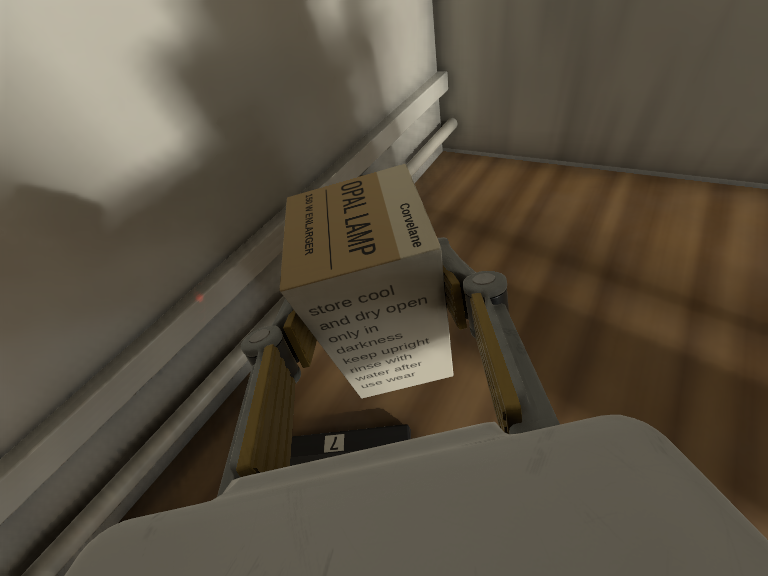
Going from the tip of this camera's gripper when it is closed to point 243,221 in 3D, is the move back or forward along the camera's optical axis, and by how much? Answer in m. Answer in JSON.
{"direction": "forward", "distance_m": 0.088}

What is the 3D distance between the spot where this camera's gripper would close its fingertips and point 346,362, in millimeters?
46

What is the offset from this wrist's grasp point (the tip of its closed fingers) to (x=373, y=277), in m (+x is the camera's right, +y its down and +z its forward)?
(0.001, -0.004, -0.045)

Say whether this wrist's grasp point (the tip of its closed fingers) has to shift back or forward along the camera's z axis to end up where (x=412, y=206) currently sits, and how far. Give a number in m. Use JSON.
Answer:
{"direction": "back", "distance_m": 0.032}

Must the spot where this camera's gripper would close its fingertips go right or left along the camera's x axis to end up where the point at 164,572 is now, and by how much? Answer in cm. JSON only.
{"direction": "left", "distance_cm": 2.6}

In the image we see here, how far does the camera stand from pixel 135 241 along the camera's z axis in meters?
0.202

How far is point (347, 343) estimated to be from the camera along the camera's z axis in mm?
162

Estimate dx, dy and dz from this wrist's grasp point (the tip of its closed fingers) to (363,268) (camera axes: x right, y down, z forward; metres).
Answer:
(-0.003, -0.007, -0.049)

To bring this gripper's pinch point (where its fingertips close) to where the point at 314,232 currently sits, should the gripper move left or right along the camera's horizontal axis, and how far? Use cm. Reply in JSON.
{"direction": "left", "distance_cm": 2.7}

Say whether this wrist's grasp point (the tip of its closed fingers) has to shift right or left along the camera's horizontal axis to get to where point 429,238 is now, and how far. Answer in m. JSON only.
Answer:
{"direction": "right", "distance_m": 0.024}

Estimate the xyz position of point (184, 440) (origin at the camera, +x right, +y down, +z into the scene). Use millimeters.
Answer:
(-181, 138, 282)

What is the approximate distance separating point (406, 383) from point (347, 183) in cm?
13.4

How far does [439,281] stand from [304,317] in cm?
6.2

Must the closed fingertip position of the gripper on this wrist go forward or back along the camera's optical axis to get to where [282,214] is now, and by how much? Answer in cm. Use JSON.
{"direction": "forward", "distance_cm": 10.8}

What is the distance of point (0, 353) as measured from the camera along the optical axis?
0.553 feet

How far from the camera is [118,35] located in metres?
0.166

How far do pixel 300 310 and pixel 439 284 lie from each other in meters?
0.062

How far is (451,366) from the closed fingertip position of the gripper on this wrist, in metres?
0.078

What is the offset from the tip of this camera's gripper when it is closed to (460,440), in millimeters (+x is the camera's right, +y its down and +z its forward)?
(19, 28, -117)

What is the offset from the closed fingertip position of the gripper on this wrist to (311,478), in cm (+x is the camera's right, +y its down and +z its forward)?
(-0.7, 3.4, -11.8)
